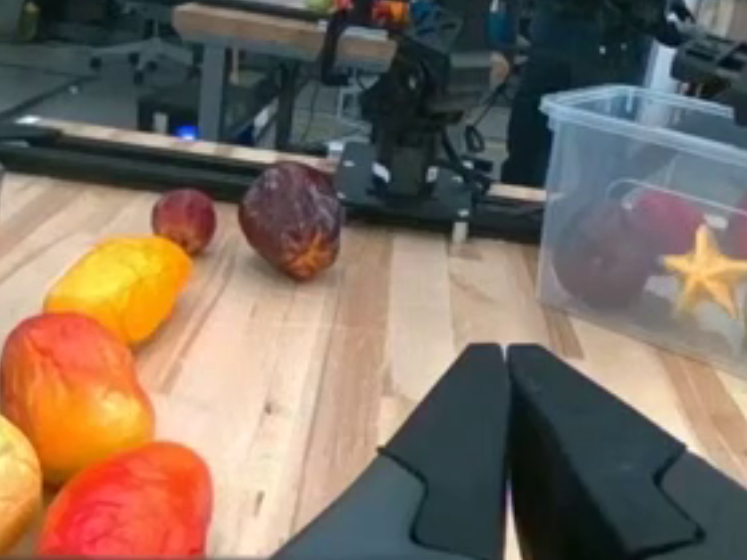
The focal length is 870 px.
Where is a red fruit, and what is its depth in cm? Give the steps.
Pixel: (287, 210)
Endpoints: (252, 183), (338, 251)
Span in pixels = sqrt((338 - 252)^2 + (251 - 183)^2) = 110 px
Physical span ≈ 8.2 cm
Distance from the camera = focal length * physical span / span in pixels = 870 * 8.2 / 110 = 64.9 cm
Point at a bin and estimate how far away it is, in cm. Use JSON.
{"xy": [662, 170], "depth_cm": 56.6}
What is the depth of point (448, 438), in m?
0.078
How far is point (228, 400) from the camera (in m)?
0.457
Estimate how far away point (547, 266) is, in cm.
63.8
